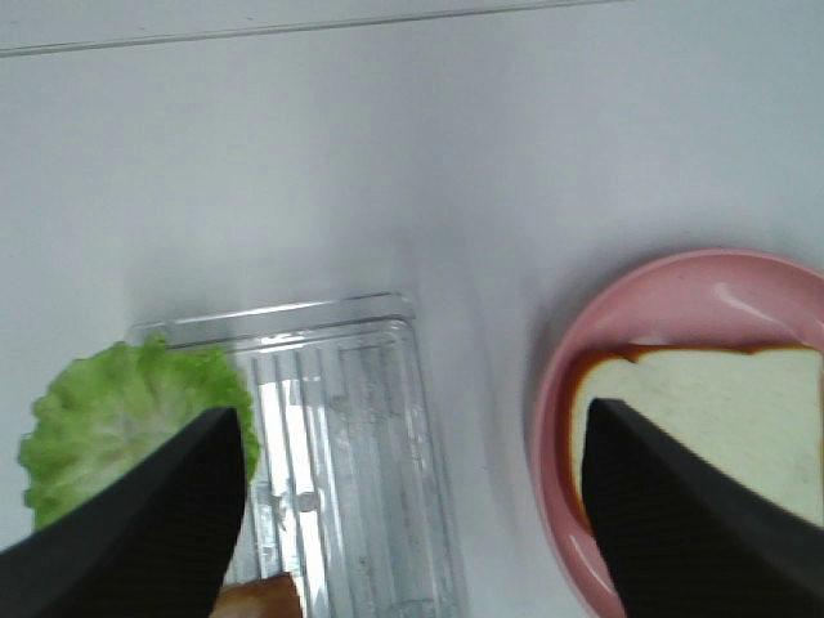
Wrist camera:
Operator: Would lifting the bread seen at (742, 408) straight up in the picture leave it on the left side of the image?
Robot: no
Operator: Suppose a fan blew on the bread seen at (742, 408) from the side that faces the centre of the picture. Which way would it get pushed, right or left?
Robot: right
